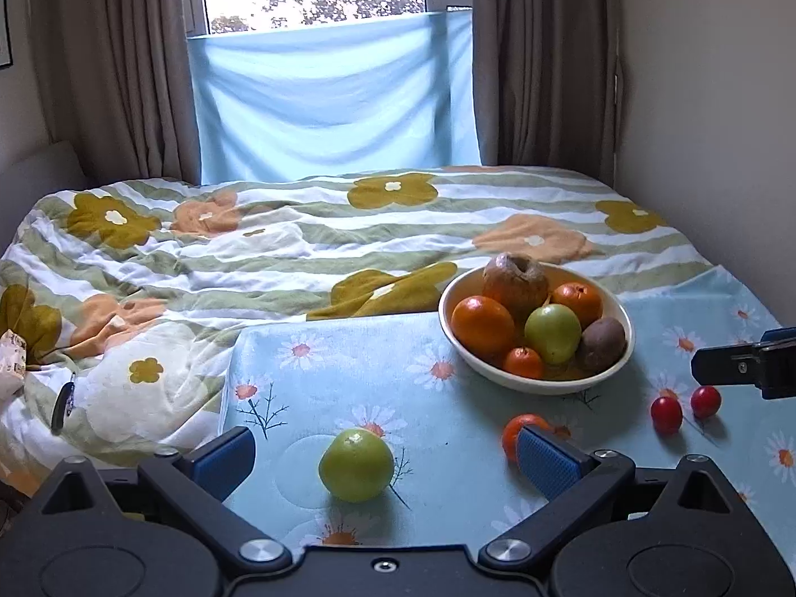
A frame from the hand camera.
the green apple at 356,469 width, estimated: 4.8 cm
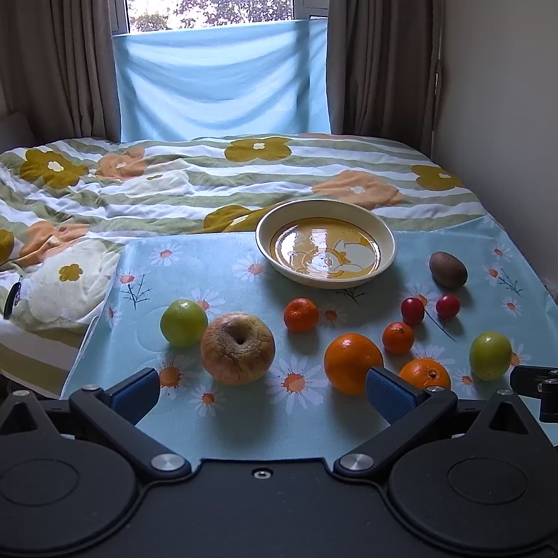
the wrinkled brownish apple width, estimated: 6.9 cm
